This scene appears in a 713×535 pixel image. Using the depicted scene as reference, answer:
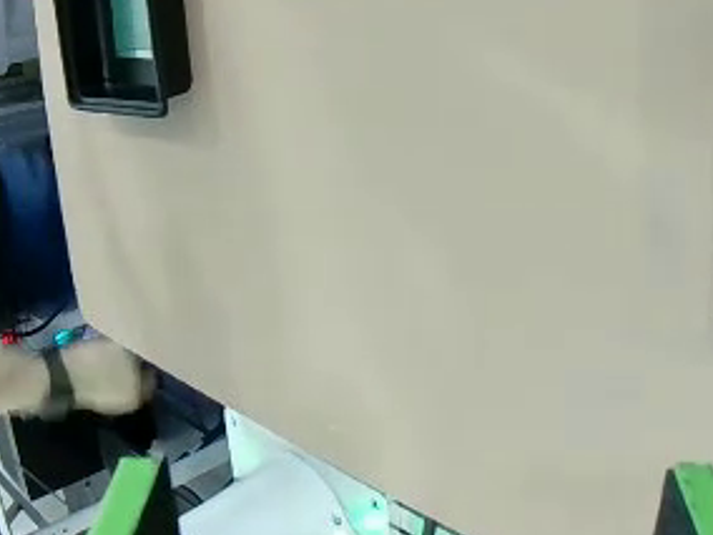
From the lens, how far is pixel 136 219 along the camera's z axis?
25.96 inches

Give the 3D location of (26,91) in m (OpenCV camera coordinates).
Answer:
(-0.711, -0.370, 1.813)

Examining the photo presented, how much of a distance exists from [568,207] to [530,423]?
112 millimetres

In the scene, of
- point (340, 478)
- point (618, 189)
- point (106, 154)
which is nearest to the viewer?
point (618, 189)

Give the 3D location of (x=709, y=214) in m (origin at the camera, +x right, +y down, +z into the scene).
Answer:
(0.132, -0.019, 0.319)

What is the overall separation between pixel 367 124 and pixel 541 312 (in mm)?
129

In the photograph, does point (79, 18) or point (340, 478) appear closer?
point (79, 18)

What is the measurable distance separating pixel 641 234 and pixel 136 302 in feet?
1.52

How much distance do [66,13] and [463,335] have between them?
1.226ft

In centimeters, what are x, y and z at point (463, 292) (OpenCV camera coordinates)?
(5.1, 1.2, 42.9)

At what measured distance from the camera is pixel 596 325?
0.37m

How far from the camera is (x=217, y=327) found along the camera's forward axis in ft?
2.02

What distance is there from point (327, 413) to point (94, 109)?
0.27m

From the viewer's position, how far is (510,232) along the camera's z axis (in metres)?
0.40

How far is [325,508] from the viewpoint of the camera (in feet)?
2.63

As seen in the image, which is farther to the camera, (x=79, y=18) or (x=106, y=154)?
(x=106, y=154)

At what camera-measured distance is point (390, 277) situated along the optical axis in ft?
1.52

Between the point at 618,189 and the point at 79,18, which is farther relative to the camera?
the point at 79,18

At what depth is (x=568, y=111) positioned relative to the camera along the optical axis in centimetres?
35.4

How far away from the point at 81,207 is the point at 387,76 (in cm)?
39.8

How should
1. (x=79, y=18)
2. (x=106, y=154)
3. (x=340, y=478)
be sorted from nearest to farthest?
(x=79, y=18)
(x=106, y=154)
(x=340, y=478)

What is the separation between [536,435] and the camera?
42.0 centimetres

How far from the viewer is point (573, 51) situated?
0.34 m
